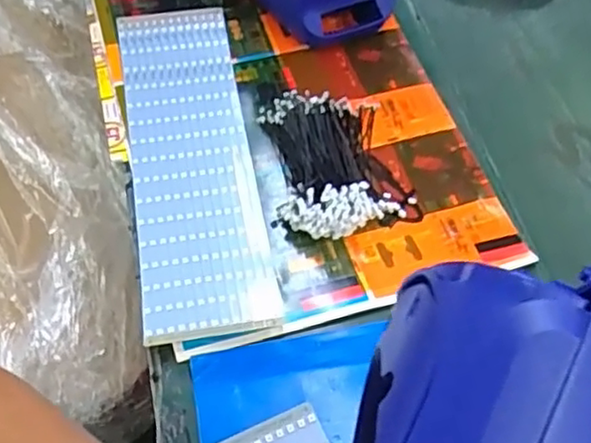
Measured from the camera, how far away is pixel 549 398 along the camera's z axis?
0.672 ft

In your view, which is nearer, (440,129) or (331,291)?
(331,291)

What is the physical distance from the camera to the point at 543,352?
210mm

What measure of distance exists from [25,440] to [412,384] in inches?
7.07

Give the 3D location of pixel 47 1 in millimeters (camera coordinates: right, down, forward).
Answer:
(-469, -411, 1276)

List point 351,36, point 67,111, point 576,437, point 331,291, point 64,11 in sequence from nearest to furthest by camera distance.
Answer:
point 576,437
point 331,291
point 351,36
point 67,111
point 64,11

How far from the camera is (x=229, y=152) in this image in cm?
73.7

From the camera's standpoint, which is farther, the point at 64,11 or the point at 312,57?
the point at 64,11

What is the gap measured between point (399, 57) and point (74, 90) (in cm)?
64.5

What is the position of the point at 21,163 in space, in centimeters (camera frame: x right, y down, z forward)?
(-45.6, -9.4, 110.1)

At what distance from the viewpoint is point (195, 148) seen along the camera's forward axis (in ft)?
2.42

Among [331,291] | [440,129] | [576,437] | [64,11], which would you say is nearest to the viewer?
[576,437]

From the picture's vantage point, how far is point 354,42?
2.724 feet

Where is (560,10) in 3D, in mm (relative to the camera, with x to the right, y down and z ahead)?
(348, -275, 906)

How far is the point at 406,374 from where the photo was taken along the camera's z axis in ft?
0.77

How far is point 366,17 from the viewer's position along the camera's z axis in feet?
2.77

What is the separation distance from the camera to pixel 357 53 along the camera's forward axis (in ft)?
2.72

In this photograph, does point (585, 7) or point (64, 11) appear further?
point (64, 11)

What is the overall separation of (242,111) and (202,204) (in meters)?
0.15

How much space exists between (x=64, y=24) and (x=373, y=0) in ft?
2.35

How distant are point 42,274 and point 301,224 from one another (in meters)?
0.53

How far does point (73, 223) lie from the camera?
102.0 centimetres

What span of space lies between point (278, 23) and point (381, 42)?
0.420 feet
